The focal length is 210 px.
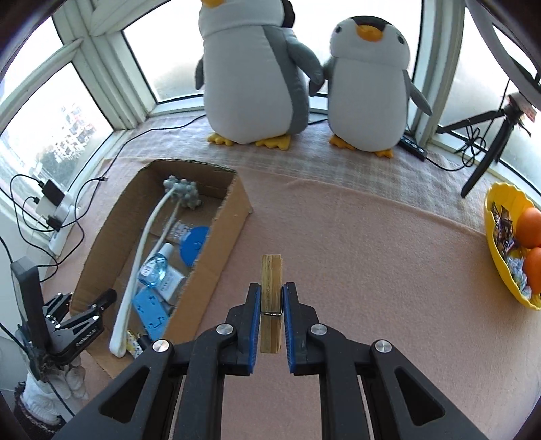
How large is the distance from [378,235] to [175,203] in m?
0.276

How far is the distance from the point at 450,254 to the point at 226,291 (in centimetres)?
28.5

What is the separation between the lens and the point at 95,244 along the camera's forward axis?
0.207 metres

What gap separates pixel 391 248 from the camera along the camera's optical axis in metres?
0.214

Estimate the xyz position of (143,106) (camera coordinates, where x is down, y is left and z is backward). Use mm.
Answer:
(-367, 364, -430)

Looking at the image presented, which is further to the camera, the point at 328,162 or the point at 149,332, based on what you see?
the point at 328,162

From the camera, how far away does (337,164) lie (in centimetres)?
28.1

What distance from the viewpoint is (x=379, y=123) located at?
0.747 feet

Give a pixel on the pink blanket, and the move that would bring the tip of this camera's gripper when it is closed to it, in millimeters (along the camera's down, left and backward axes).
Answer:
[371,270], offset (2, -108, -78)

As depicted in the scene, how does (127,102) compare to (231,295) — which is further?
(127,102)

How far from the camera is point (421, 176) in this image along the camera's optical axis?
0.833 feet

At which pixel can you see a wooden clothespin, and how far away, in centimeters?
[270, 274], 11.8 centimeters

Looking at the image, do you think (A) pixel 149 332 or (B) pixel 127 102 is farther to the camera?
(B) pixel 127 102

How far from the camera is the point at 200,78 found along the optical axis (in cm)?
27.3

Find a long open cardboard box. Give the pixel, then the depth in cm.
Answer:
[216,270], 21.2 cm

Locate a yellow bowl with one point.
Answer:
(497, 258)

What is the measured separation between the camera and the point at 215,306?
214mm

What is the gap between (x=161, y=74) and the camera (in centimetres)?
36.6

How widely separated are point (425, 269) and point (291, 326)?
206 millimetres

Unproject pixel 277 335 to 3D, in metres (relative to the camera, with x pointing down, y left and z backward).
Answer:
(0.057, -0.004, -0.110)

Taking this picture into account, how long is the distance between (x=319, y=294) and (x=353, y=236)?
78 millimetres
